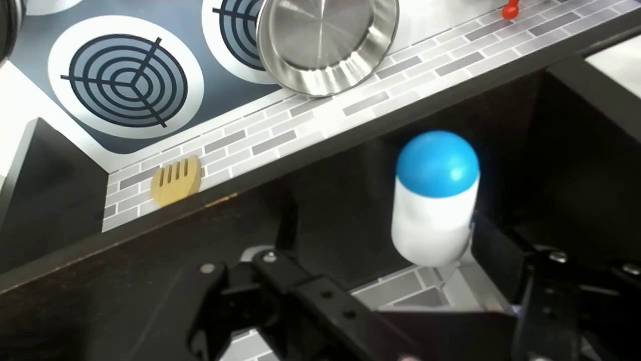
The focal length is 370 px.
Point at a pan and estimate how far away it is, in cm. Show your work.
Position in the image: (321, 39)
Opposite edges: (257, 48), (389, 48)
Apparent size = 389 − 257 = 132 px
True size ≈ 11.8 cm
Distance = focal length × true size / apparent size = 370 × 11.8 / 132 = 33.1 cm
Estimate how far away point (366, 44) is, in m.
0.333
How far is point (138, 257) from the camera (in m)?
0.149
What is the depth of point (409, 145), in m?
0.130
